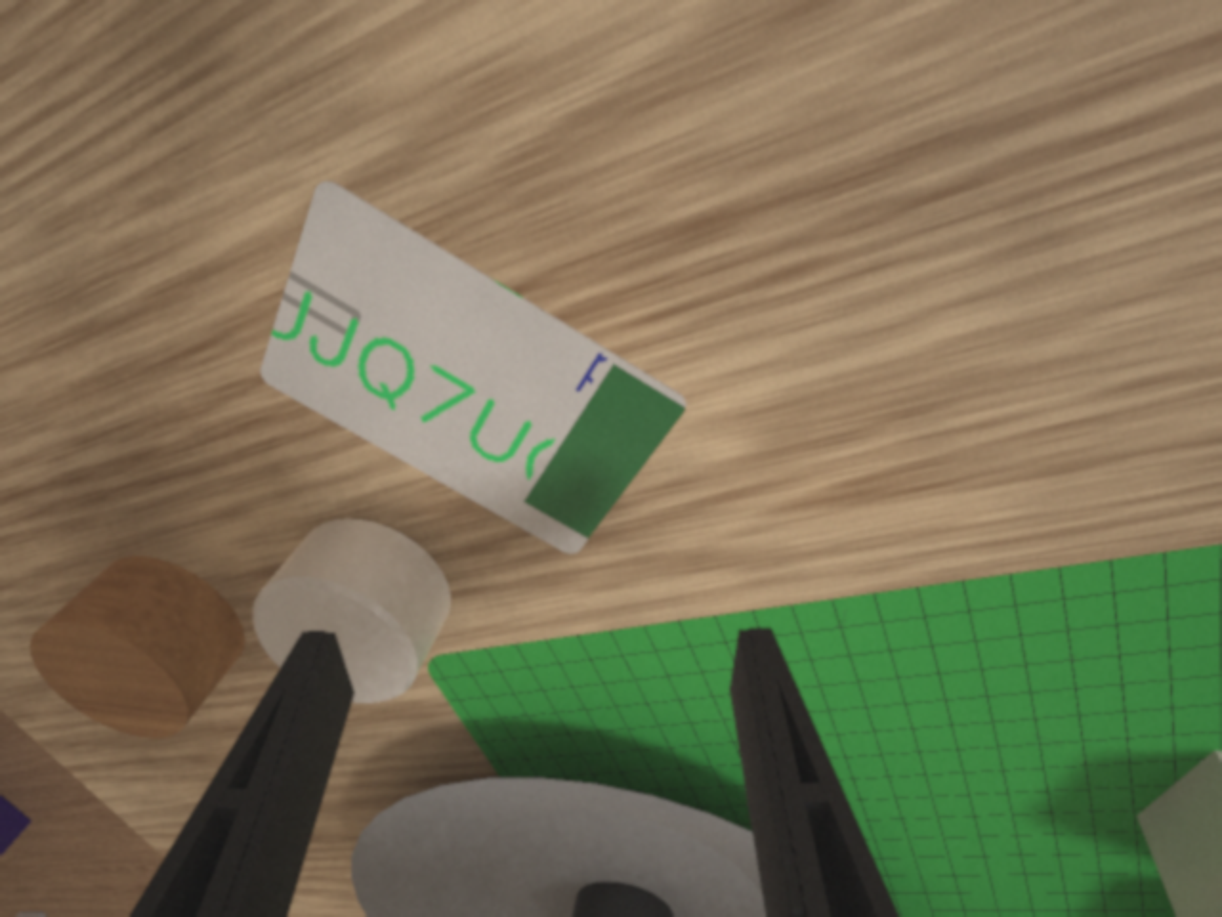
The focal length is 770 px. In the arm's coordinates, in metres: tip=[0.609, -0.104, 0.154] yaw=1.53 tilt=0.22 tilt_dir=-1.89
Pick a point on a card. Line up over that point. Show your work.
Card: pixel (461, 373)
Where the gripper would land: (613, 458)
Gap right in the picture ≈ -0.034 m
Gap up in the picture ≈ 0.018 m
Picture right, in the arm's axes = (cos(yaw), sin(yaw)) = (cos(1.53), sin(1.53)) = (0.041, 0.999)
Picture up, in the arm's axes = (-sin(yaw), cos(yaw)) = (-0.999, 0.041)
Move = gap right * picture right + gap up * picture up = -0.034 * (0.041, 0.999) + 0.018 * (-0.999, 0.041) = (-0.019, -0.033) m
New position = tip + move = (0.609, -0.104) + (-0.019, -0.033) = (0.590, -0.137) m
Length of the move = sqrt((-0.019)^2 + (-0.033)^2) = 0.038 m
Lined up already (within 0.02 m)? 0.038 >= 0.02, so no
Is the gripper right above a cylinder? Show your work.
Cylinder: pixel (359, 602)
Where the gripper would land: (613, 458)
Gap right in the picture ≈ -0.055 m
Gap up in the picture ≈ -0.032 m
Picture right, in the arm's axes = (cos(yaw), sin(yaw)) = (cos(1.53), sin(1.53)) = (0.041, 0.999)
Picture up, in the arm's axes = (-sin(yaw), cos(yaw)) = (-0.999, 0.041)
Move = gap right * picture right + gap up * picture up = -0.055 * (0.041, 0.999) + (-0.032) * (-0.999, 0.041) = (0.030, -0.056) m
New position = tip + move = (0.609, -0.104) + (0.030, -0.056) = (0.639, -0.160) m
Length of the move = sqrt(0.030^2 + (-0.056)^2) = 0.064 m
Lined up (within 0.02 m)? 0.064 >= 0.02, so no
